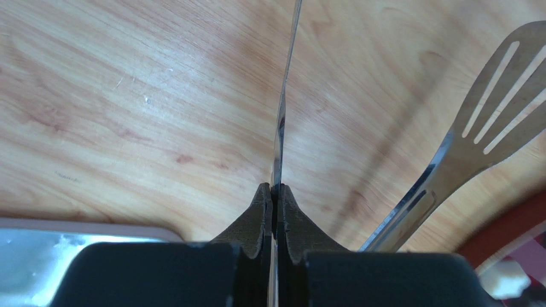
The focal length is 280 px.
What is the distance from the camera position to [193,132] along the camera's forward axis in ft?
0.48

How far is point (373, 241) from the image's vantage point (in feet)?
0.65

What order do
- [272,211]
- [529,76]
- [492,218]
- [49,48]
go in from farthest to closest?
1. [492,218]
2. [529,76]
3. [49,48]
4. [272,211]

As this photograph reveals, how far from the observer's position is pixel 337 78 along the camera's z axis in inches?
5.57

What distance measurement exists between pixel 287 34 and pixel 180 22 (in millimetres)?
48

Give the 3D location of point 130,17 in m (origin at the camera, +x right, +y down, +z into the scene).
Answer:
(-0.063, -0.060, 0.119)

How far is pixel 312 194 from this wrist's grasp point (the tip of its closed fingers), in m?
0.04

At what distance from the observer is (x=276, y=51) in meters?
0.13

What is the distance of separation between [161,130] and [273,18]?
0.08 meters

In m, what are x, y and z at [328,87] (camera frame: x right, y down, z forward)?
(0.027, -0.036, 0.143)

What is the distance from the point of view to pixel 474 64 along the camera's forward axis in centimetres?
14.5

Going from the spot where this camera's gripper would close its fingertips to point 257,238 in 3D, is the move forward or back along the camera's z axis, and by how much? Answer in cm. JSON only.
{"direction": "back", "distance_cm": 7.3}

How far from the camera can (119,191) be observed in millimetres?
161

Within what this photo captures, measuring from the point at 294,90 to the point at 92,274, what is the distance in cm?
12.5

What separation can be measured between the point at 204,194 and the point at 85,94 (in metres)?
0.08

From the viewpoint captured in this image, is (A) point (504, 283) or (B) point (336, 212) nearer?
(B) point (336, 212)

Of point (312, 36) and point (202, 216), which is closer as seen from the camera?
point (312, 36)

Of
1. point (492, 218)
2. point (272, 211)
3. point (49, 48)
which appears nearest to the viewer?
point (272, 211)

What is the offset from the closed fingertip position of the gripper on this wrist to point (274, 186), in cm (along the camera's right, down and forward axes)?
(-0.1, -0.4, -1.4)

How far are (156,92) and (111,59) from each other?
2.3 centimetres

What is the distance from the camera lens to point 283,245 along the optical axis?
7.0 cm

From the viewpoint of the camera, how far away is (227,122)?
0.15m

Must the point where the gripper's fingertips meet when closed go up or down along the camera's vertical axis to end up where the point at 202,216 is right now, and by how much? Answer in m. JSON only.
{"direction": "down", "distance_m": 0.019}

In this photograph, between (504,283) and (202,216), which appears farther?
(504,283)

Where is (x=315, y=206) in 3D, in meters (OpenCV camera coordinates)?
(0.025, 0.033, 0.181)

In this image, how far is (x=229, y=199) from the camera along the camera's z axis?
0.17 m

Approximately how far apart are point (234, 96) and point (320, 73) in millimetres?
45
